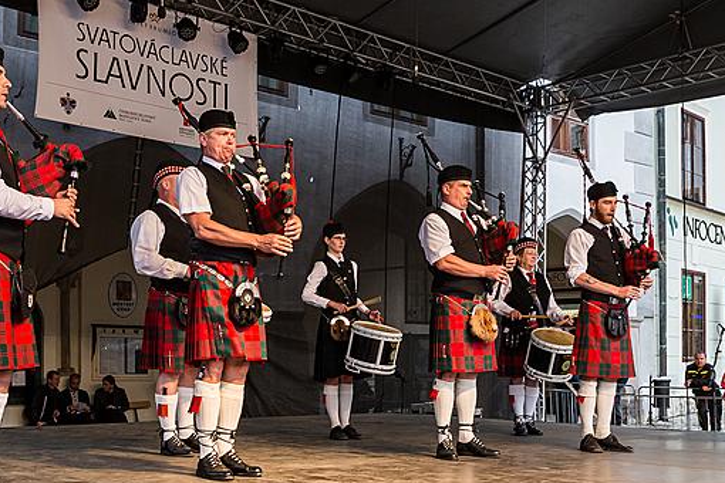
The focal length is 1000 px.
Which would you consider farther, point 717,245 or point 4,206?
point 717,245

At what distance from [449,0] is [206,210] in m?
4.84

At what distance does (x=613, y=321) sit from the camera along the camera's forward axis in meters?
5.64

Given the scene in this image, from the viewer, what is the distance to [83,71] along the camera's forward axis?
260 inches

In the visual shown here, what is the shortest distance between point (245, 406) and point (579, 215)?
6.74m

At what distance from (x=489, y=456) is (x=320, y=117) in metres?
4.84

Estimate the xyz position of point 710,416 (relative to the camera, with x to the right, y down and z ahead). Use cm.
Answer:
(320, 162, 962)

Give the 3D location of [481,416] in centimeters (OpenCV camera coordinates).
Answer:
(106, 158, 916)

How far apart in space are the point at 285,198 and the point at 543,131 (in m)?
6.50

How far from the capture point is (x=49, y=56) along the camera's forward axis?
6.43m

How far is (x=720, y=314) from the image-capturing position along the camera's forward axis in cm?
1708

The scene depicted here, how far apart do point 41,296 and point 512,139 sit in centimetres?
520

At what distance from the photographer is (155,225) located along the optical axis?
5.23 metres

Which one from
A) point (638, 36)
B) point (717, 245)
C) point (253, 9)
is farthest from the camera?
point (717, 245)

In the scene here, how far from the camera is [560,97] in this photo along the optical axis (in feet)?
32.7

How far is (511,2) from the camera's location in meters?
8.42

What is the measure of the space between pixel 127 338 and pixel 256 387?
2601 millimetres

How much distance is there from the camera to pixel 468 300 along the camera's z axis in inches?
200

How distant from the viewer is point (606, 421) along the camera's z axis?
571 cm

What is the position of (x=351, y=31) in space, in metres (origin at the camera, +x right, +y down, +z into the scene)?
(-0.09, -1.76, 8.37)

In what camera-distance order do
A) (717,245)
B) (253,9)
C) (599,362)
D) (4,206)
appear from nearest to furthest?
(4,206) < (599,362) < (253,9) < (717,245)

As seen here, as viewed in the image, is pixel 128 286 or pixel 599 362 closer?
pixel 599 362

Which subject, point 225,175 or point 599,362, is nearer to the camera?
point 225,175
